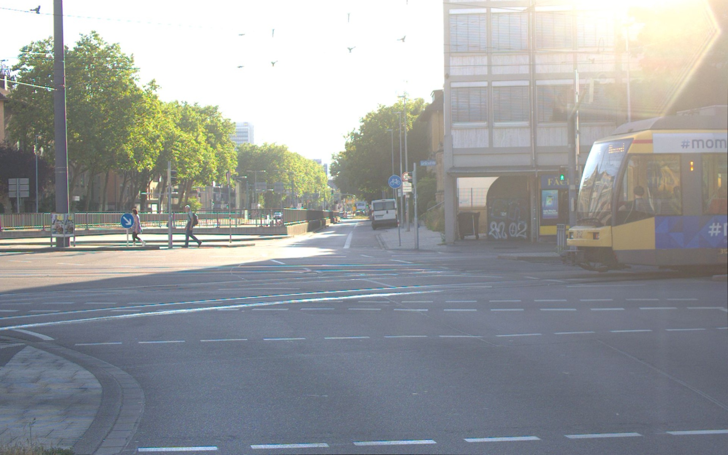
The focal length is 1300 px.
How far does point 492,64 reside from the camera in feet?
181

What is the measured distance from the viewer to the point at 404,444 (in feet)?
27.5

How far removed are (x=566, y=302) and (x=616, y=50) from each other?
36.3 m

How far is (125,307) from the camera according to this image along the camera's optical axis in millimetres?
20057

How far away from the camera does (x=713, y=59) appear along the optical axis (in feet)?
158

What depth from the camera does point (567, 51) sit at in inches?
2157

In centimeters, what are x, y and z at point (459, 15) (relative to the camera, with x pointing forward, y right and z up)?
(5522, 417, 875)

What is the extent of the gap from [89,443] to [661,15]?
43.5 metres

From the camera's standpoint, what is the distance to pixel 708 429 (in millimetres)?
9113

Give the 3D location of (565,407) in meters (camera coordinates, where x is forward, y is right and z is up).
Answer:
(9.98, 1.57, -1.41)

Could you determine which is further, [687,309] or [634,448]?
[687,309]

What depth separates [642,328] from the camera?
16.2 meters

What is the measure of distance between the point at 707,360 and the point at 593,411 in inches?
146

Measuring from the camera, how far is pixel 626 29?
54492 mm

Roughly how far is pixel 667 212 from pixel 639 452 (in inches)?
732

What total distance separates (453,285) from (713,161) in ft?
25.0

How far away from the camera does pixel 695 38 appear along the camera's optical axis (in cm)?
4766

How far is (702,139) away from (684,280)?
9.65 feet

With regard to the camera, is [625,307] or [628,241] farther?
[628,241]

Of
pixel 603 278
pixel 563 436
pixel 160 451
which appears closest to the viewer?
pixel 160 451

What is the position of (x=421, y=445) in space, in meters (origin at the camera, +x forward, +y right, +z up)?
(8.37, 0.39, -1.42)

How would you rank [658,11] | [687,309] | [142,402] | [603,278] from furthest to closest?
[658,11], [603,278], [687,309], [142,402]
